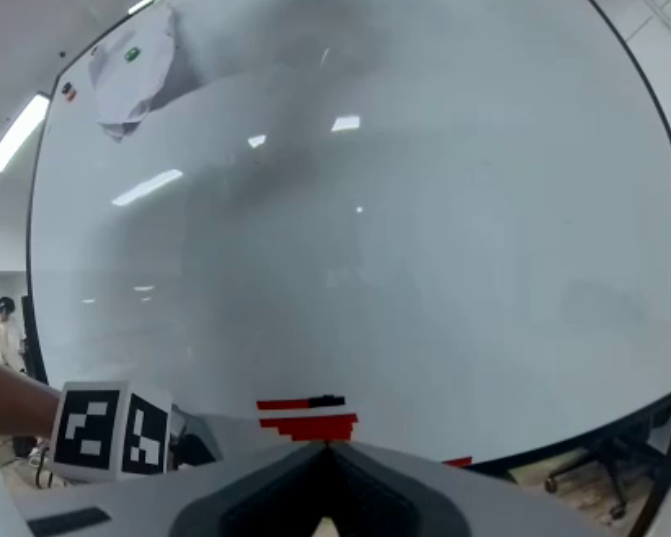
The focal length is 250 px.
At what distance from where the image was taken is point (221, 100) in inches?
10.39

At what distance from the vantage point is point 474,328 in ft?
0.69

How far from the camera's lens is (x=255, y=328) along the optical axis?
233 millimetres

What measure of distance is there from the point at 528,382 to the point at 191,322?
14.37 inches

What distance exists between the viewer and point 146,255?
25.6 centimetres

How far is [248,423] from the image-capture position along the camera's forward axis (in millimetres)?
223

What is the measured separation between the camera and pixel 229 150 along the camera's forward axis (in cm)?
25.5

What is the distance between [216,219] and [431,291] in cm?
22.8

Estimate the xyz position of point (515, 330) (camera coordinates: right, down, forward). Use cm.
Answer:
(17.6, 5.4, 20.7)

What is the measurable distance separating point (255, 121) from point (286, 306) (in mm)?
206

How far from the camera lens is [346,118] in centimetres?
24.4

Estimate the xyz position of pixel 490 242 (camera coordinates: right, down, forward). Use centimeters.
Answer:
(14.7, -2.9, 21.8)

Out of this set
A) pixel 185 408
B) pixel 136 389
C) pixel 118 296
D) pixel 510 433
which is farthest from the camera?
pixel 118 296

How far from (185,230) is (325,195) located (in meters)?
0.16

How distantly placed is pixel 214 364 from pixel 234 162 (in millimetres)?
220

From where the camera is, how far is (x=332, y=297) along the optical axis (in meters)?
0.23

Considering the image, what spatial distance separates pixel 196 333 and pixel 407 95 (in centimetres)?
33.9

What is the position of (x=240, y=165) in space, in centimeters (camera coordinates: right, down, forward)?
(-9.9, -11.2, 25.2)

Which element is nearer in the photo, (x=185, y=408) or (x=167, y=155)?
(x=185, y=408)

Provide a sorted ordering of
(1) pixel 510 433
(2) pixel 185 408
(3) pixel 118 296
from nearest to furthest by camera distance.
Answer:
(1) pixel 510 433
(2) pixel 185 408
(3) pixel 118 296

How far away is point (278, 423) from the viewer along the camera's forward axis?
220mm

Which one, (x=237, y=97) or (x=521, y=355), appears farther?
(x=237, y=97)
